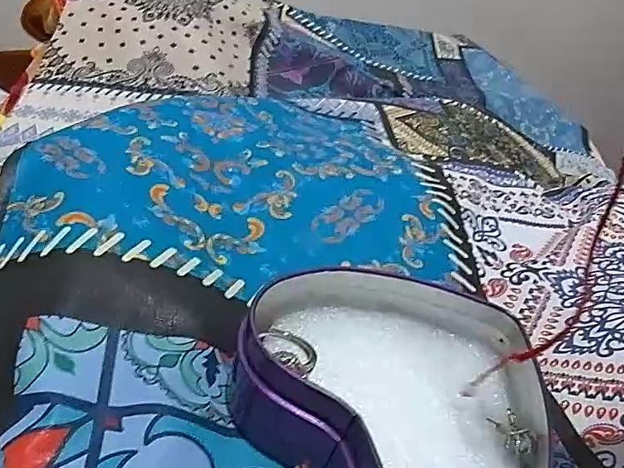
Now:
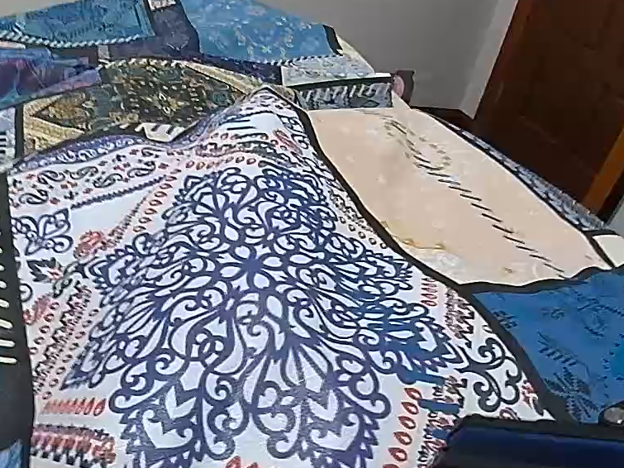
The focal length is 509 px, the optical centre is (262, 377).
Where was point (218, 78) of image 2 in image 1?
[526, 148]
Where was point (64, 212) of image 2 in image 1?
[494, 220]
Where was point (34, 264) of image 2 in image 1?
[481, 250]
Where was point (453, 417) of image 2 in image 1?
out of view
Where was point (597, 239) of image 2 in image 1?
out of view
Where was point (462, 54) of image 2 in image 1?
out of view
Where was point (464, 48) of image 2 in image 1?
out of view
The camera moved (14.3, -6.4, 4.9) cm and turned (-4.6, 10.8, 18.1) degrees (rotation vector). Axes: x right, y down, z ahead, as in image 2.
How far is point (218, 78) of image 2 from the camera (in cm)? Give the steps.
Match in image 1: (526, 148)
Lens distortion: too large to triangulate
Depth ≈ 41.1 cm
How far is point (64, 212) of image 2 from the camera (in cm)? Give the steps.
Match in image 1: (494, 220)
Lens distortion: too large to triangulate
Depth ≈ 22.4 cm
